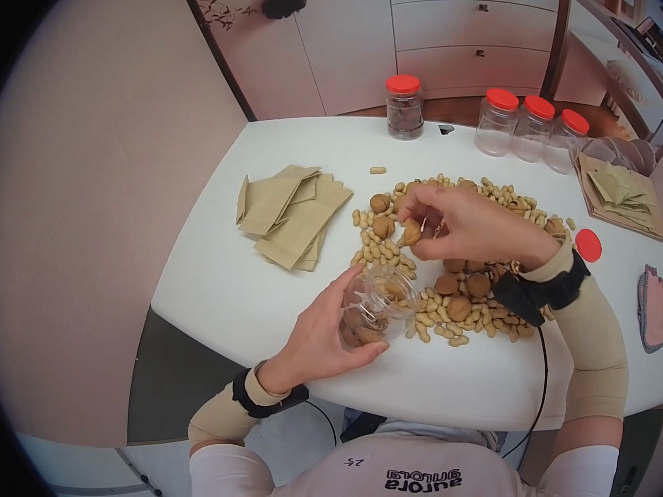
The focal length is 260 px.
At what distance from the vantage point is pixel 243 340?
369 millimetres

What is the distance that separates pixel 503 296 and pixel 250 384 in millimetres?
289

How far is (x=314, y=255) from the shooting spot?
0.392 meters

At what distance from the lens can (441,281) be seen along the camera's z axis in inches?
12.48

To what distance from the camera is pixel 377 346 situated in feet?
0.774

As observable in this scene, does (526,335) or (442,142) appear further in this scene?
(442,142)

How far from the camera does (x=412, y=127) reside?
0.447 metres

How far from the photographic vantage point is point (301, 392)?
304 mm

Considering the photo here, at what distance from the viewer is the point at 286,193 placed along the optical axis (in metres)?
0.453

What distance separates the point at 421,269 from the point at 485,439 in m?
0.341

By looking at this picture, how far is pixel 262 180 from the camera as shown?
497 mm

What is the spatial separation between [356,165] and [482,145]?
0.260m

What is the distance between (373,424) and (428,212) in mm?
362

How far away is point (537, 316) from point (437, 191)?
17.0 centimetres

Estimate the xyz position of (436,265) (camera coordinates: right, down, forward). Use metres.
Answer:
(0.151, 0.024, 0.348)

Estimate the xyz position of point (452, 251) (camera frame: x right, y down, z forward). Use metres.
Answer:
(0.105, 0.002, 0.205)

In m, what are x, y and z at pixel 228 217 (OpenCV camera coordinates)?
(-0.205, -0.061, 0.473)

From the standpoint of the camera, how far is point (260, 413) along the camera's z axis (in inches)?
10.06

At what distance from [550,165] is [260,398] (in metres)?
0.644
